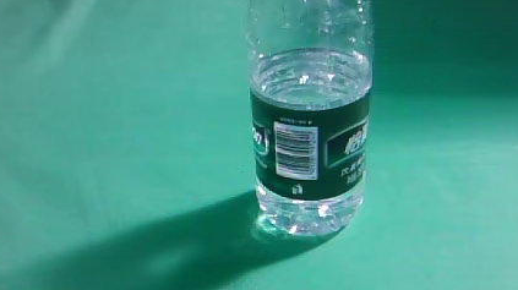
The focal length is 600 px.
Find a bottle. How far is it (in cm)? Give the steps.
Pixel: (309, 15)
Edge pixels: (251, 87), (370, 87)
Size in pixels = 370 - 251 = 119 px
Real size ≈ 5.6 cm
Depth = focal length · real size / size in pixels = 600 · 5.6 / 119 = 28.2 cm
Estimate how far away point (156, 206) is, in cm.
35.9
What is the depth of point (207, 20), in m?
0.565
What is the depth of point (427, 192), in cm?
36.3
